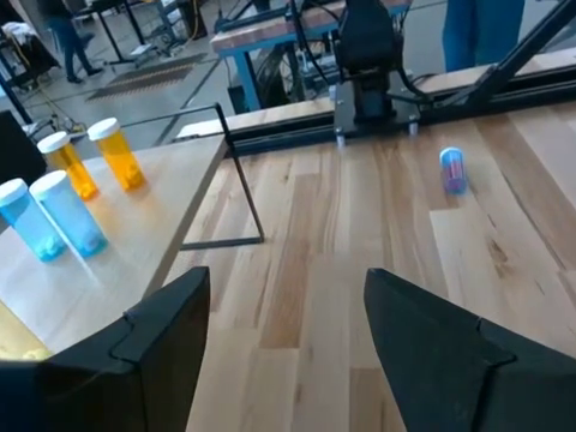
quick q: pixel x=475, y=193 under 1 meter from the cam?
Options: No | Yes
Yes
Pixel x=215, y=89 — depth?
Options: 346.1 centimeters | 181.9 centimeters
346.1 centimeters
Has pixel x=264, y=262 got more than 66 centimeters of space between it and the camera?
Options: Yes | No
No
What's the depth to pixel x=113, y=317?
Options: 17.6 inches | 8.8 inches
8.8 inches
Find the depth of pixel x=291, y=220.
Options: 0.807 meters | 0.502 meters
0.502 meters
